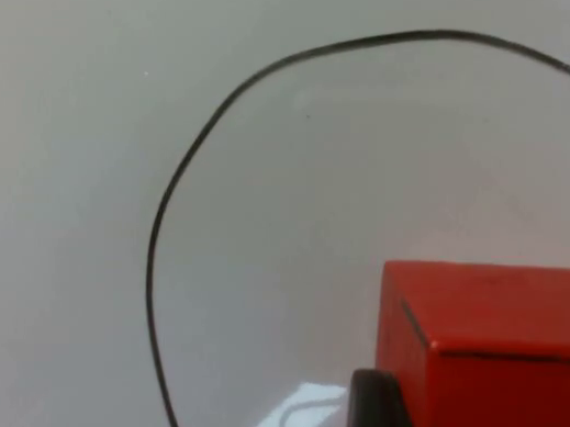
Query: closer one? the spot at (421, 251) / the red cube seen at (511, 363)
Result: red cube seen at (511, 363)
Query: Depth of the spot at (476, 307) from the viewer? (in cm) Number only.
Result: 10.3
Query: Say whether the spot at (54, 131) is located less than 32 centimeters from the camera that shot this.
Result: yes
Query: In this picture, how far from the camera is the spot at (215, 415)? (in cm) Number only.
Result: 14.2
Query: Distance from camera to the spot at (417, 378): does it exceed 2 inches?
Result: yes
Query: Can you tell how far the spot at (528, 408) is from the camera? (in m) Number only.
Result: 0.088
